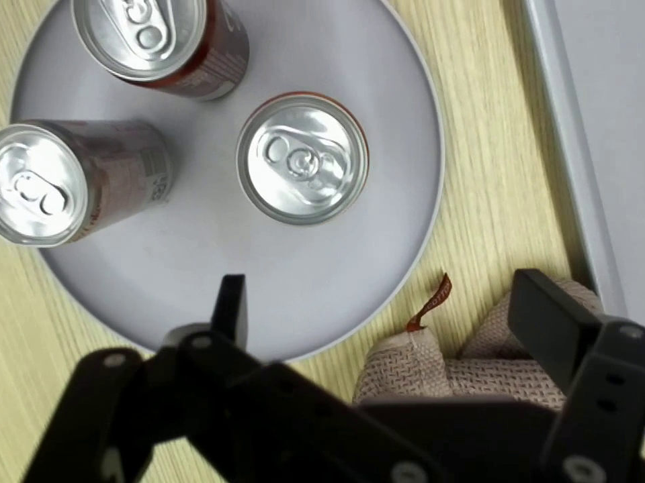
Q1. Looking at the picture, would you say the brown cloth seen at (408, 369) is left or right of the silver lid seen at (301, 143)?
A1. right

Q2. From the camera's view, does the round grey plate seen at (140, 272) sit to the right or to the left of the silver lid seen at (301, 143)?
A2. left

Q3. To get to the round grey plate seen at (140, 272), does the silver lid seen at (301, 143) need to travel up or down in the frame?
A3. down

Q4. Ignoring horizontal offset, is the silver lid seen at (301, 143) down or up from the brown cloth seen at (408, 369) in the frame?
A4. up

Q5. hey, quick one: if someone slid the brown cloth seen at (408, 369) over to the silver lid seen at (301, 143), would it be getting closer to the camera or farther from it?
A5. closer

